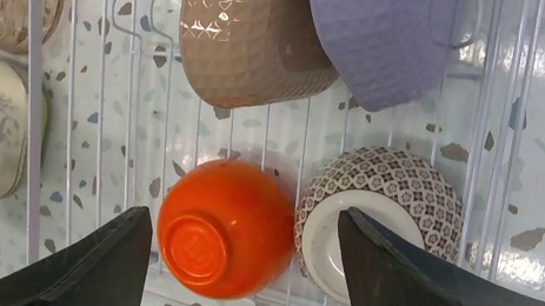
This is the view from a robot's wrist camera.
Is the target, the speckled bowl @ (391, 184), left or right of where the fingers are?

right

